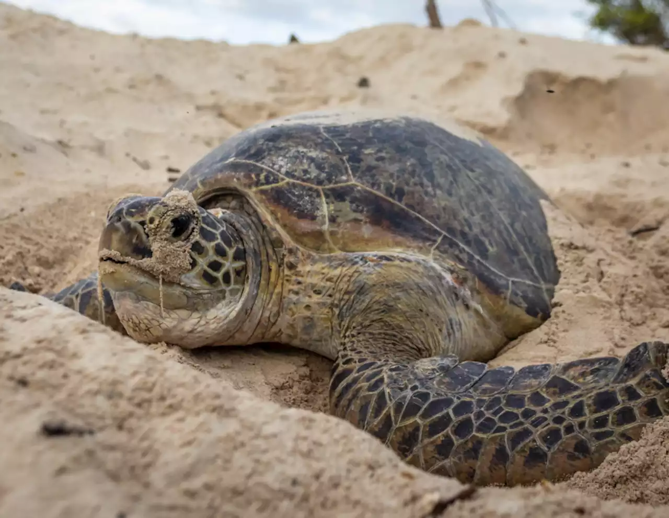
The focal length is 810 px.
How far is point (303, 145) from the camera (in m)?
1.730
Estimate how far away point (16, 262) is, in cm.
197.7
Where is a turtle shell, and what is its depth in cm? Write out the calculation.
Location: (393, 194)
Edge pixels: (211, 151), (549, 240)
Apparent span = √((549 - 211)² + (240 - 151)²) = 350 px
Real span ≈ 75.0 cm
Depth = focal length · real span / apparent span = 810 · 75.0 / 350 = 173.6 cm
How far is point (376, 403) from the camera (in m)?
1.374
